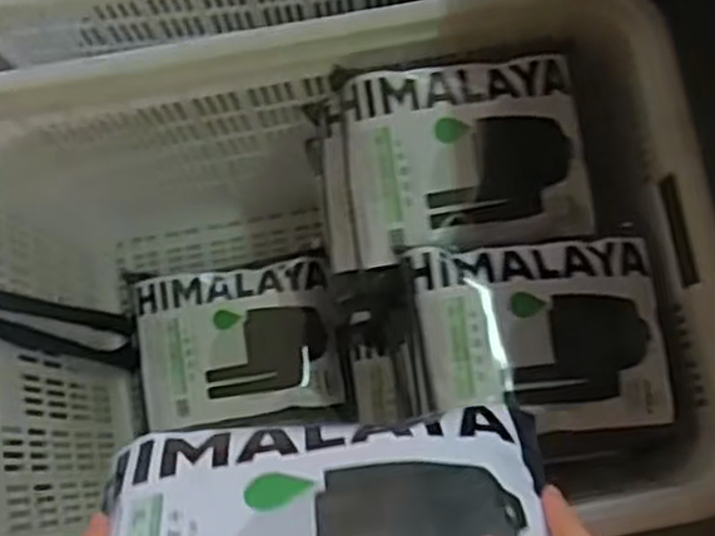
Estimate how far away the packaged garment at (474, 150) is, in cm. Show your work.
Opposite edges: (323, 179), (581, 137)
Physical size ≈ 29.1 cm
Apparent size = √((581 - 323)² + (179 - 137)²) = 261 px
Focal length ≈ 880 px
Depth = focal length · physical size / apparent size = 880 · 29.1 / 261 = 98.1 cm
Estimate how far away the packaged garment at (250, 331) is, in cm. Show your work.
Opposite edges: (138, 359), (335, 333)
Physical size ≈ 27.7 cm
Apparent size = √((335 - 138)² + (359 - 333)²) = 199 px
Depth = focal length · physical size / apparent size = 880 · 27.7 / 199 = 122.5 cm
